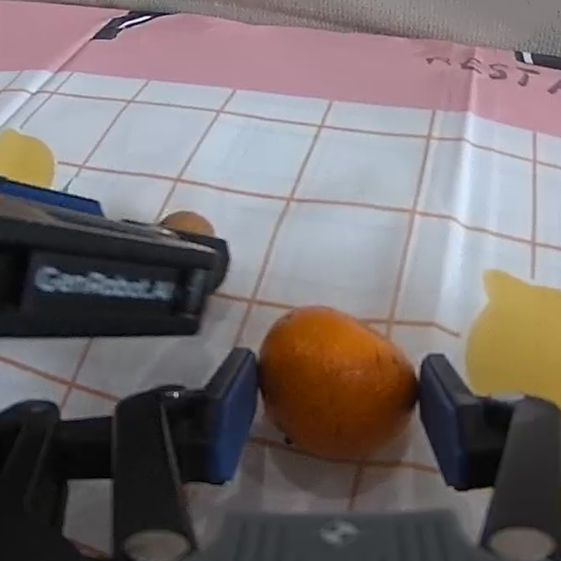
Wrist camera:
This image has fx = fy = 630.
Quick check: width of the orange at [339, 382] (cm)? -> about 3.9 cm
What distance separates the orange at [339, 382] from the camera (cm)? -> about 13.3 cm
